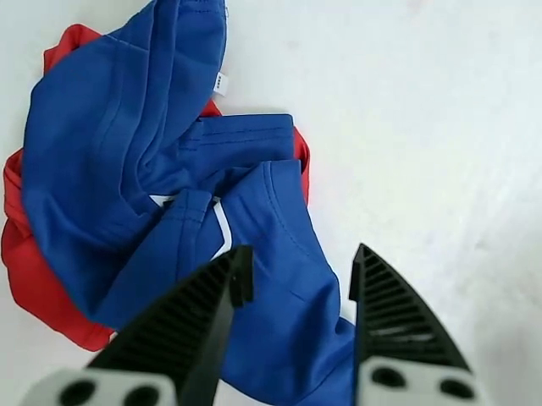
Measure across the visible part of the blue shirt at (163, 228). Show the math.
Actual size ~ 13.9 cm
Edge pixels: (48, 263), (301, 188)
Apparent size = sqrt((301 - 48)**2 + (263 - 188)**2) = 264 px
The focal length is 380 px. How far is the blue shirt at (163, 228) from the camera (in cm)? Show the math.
Depth = focal length * actual size / apparent size = 380 * 13.9 / 264 = 20.0 cm
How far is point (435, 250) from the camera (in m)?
0.239
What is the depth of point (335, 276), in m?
0.229
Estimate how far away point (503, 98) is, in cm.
23.2
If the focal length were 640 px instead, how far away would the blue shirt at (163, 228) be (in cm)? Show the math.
Depth = focal length * actual size / apparent size = 640 * 13.9 / 264 = 33.7 cm
